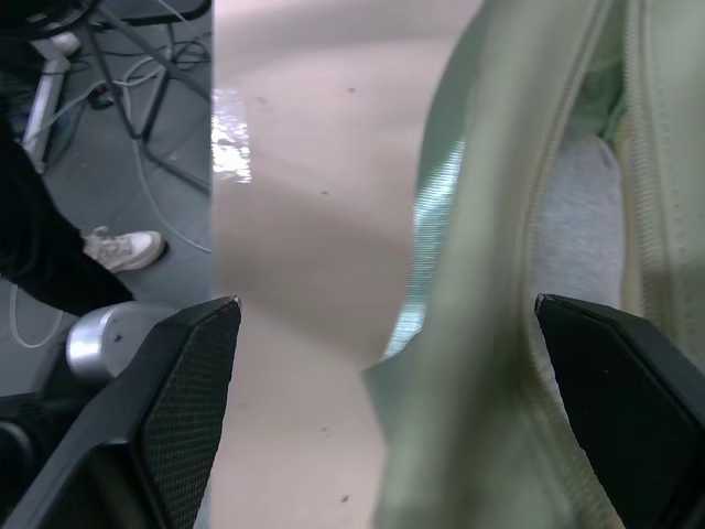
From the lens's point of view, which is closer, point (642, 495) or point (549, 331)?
point (642, 495)

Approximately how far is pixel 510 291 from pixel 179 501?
7.6 centimetres

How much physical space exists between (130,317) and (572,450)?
37.1 centimetres

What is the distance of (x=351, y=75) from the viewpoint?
1.030 ft

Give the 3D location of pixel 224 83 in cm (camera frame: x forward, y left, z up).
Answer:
(32.6, 9.3, 13.7)

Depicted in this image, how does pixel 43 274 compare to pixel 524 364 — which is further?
pixel 43 274

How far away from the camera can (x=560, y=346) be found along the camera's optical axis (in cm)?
8.9

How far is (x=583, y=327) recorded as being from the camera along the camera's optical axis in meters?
0.084

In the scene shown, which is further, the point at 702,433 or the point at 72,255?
the point at 72,255

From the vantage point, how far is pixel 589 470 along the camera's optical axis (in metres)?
0.087

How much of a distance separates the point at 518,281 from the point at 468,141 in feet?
0.116

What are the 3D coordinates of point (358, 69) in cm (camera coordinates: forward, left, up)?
(31.5, -0.8, 14.1)

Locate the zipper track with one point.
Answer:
[644, 165]

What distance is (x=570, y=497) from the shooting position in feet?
0.284

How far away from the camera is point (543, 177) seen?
99mm

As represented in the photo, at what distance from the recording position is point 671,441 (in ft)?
0.203

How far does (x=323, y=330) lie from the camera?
0.243m
